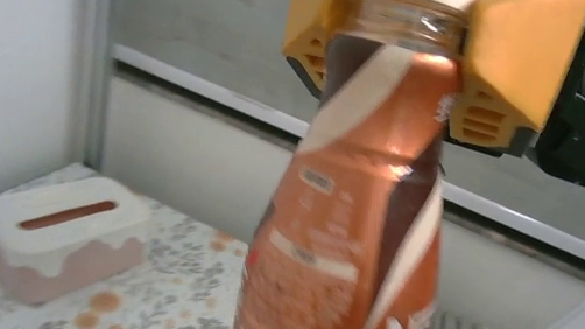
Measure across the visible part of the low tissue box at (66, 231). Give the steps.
Actual span ≈ 14.7 cm
Opposite edges: (57, 186), (78, 288)
Span in pixels = √((78 - 57)² + (288 - 186)²) = 104 px
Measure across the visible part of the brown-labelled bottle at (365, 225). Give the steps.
Actual span ≈ 4.6 cm
Opposite edges: (267, 209), (438, 238)
Span in pixels = √((438 - 267)² + (238 - 209)²) = 173 px
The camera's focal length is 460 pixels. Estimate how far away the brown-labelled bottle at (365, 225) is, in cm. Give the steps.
Distance from the camera = focal length × actual span / span in pixels = 460 × 4.6 / 173 = 12.2 cm
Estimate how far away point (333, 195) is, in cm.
11.1
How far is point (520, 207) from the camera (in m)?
0.77
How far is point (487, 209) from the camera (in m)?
0.77
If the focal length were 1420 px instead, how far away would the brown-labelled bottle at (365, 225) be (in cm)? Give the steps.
Distance from the camera = focal length × actual span / span in pixels = 1420 × 4.6 / 173 = 37.8 cm
